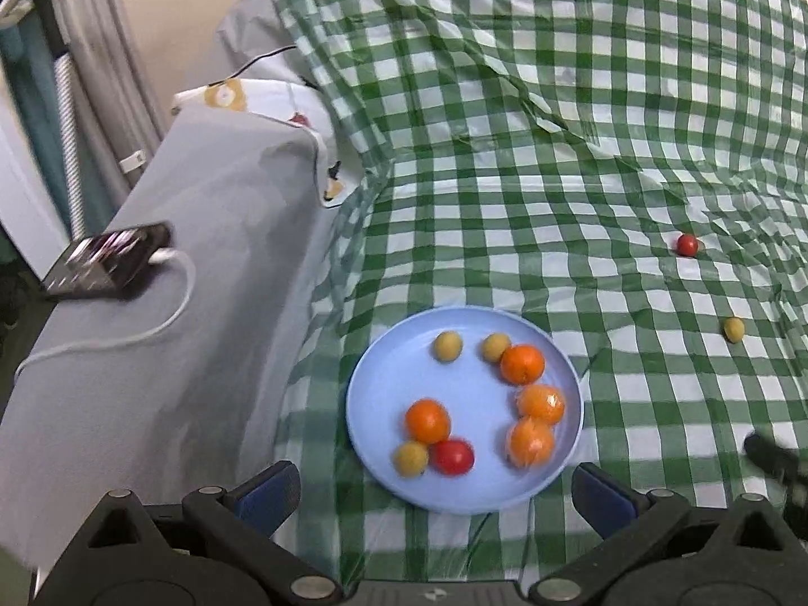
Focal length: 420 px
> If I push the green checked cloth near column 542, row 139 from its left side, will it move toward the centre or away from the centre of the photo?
Away from the centre.
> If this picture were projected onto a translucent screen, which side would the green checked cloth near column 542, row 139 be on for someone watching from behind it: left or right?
Left.
